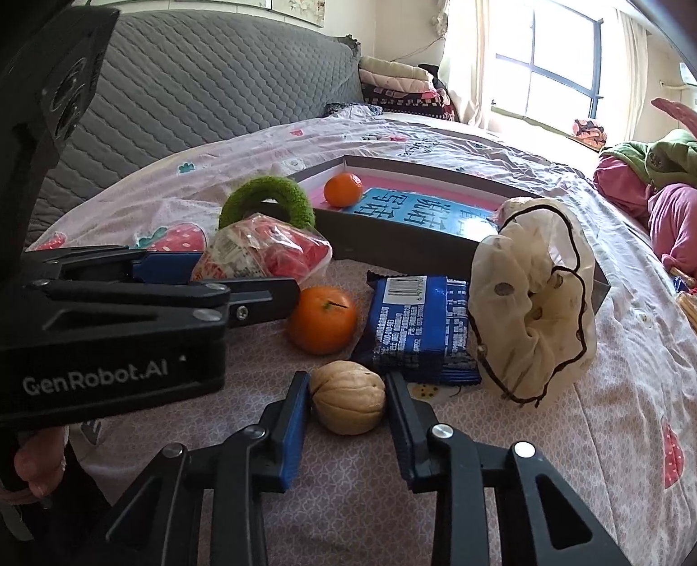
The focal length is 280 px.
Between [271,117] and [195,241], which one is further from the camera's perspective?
[271,117]

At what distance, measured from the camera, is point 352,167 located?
1.281ft

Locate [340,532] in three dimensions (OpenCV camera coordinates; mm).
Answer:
(-3, 88, 69)

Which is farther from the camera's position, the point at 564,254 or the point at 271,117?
the point at 271,117

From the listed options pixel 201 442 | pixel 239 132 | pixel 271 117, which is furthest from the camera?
pixel 271 117

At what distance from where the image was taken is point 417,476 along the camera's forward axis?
0.06 meters

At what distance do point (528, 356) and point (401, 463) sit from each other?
0.08 m

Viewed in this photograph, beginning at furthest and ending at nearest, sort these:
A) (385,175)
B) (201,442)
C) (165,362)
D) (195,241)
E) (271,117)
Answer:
(271,117)
(385,175)
(195,241)
(201,442)
(165,362)

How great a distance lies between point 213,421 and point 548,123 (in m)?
3.25

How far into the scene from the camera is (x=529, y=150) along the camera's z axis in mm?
1065

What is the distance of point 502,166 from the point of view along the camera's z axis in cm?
55.1

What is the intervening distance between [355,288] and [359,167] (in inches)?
10.81

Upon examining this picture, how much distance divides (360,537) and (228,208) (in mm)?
217

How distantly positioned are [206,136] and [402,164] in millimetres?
678

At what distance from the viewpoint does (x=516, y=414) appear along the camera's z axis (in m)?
0.11

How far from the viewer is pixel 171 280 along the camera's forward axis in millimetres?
130

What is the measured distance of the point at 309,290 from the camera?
143 mm

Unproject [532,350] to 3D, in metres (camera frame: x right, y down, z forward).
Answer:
(0.087, 0.030, 0.108)

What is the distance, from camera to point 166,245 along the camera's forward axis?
21.4 centimetres

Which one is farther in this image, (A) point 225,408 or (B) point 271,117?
(B) point 271,117

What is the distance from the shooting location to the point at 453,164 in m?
0.48

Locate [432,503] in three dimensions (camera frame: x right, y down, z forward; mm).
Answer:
(32, 83, 77)
